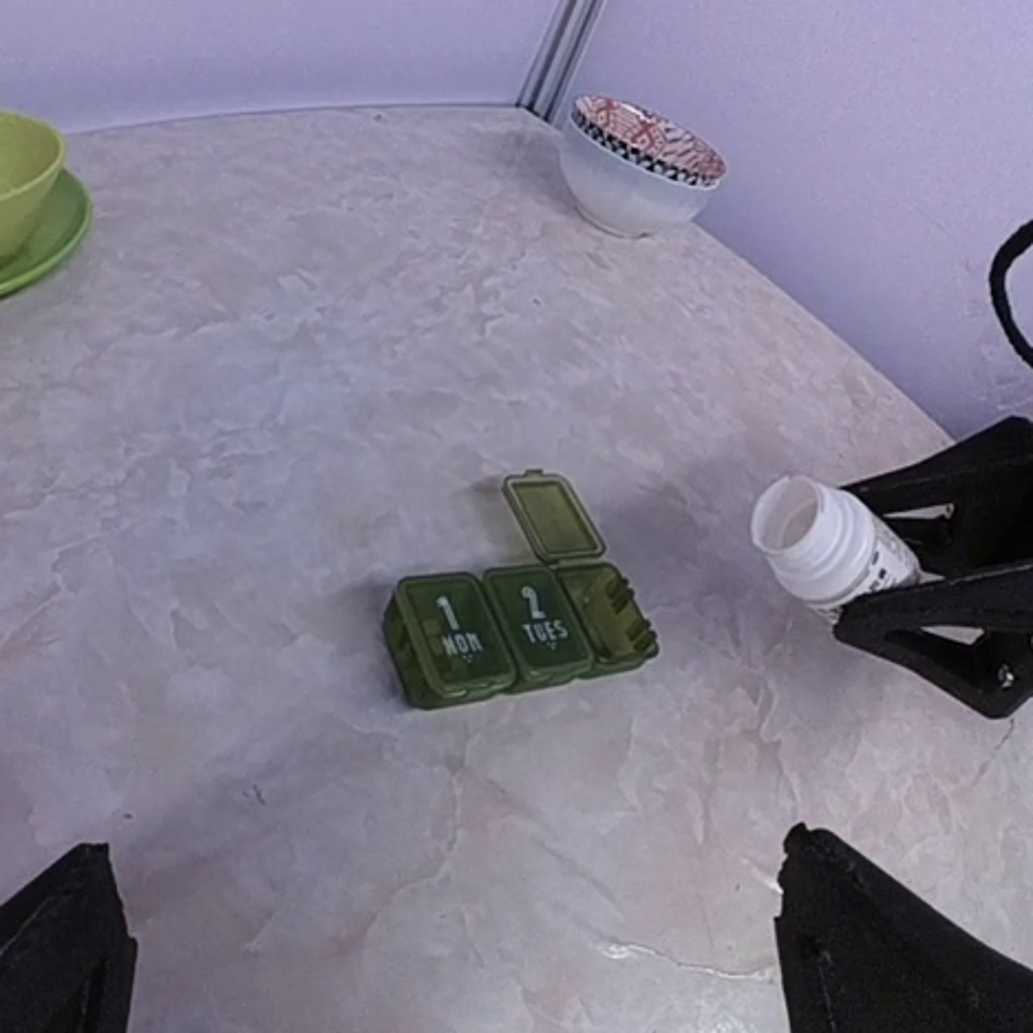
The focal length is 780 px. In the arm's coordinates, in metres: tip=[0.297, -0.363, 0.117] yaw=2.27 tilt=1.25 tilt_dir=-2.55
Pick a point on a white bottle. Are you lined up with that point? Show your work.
White bottle: at (833, 552)
Going straight down, the gripper lands at: (320, 995)
Error right in the picture ≈ 0.112 m
Error up in the picture ≈ 0.093 m
Picture right, in the arm's axes = (cos(yaw), sin(yaw)) = (cos(2.27), sin(2.27)) = (-0.644, 0.765)
Picture up, in the arm's axes = (-sin(yaw), cos(yaw)) = (-0.765, -0.644)
Move = error right × picture right + error up × picture up = 0.112 × (-0.644, 0.765) + 0.093 × (-0.765, -0.644) = (-0.143, 0.026) m
New position = tip + move = (0.297, -0.363) + (-0.143, 0.026) = (0.154, -0.337) m
Length of the move = √((-0.143)² + 0.026²) = 0.145 m
Lined up (within 0.02 m)? 0.145 ≥ 0.02, so no
